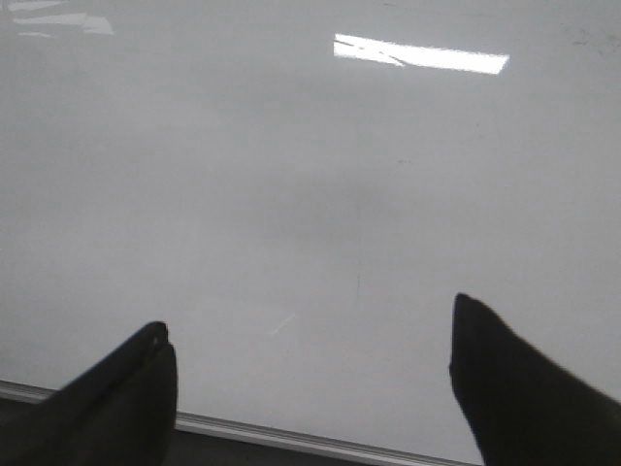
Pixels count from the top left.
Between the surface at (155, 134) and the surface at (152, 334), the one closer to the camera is the surface at (152, 334).
